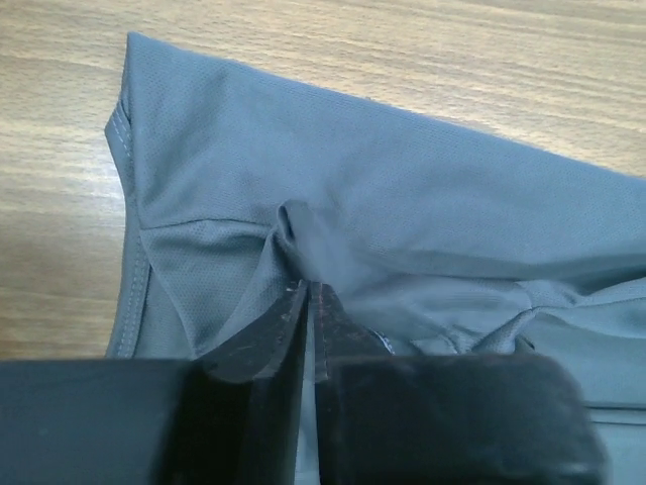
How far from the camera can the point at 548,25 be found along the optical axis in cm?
19.4

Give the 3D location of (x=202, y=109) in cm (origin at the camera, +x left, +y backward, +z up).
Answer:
(5.4, -17.2, 6.1)

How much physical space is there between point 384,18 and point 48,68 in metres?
0.152

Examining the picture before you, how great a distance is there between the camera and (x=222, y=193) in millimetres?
175

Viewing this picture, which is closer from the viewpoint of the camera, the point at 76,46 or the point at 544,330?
the point at 76,46

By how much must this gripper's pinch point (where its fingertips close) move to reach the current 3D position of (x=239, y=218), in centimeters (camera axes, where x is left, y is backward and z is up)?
(3.2, -2.6, 2.9)

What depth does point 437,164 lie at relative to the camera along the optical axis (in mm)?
186

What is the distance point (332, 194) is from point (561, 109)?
0.126m

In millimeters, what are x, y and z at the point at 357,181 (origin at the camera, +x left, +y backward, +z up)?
(-15, -183, 31)

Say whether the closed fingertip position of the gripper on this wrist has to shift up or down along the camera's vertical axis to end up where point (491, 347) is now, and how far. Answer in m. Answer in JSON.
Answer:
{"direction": "down", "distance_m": 0.032}

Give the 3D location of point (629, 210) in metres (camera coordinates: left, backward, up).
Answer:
(-0.155, -0.199, 0.019)

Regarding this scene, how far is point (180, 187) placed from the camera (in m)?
0.172

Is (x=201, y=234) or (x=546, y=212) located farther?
(x=546, y=212)

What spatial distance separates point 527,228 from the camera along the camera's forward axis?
19.6cm

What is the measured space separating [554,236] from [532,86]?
76 millimetres

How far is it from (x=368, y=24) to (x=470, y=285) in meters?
0.134

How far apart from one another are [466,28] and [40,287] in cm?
23.4

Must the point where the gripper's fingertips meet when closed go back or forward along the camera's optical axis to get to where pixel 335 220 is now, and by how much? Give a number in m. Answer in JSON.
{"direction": "forward", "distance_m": 0.033}

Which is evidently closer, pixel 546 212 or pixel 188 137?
pixel 188 137

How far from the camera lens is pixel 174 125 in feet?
0.553

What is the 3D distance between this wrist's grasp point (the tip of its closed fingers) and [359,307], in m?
0.040

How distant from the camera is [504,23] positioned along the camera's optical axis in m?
0.192

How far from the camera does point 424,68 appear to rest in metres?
0.189

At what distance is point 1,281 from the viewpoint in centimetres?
17.6

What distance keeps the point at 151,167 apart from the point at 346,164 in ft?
0.280
